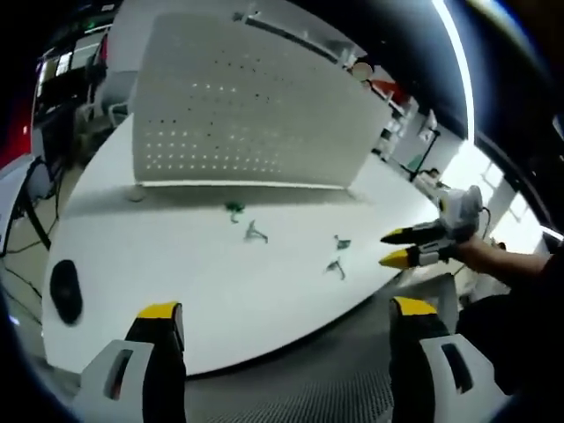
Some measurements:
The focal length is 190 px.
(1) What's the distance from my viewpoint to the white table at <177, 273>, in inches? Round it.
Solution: ~9 in
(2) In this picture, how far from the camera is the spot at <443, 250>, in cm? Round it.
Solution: ~20 cm
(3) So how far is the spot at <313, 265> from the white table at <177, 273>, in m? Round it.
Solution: ~0.25 m
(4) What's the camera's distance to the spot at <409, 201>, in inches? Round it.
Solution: ~41 in
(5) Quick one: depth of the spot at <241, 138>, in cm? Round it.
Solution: ~38 cm
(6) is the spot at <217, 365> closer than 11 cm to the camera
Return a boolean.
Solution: false
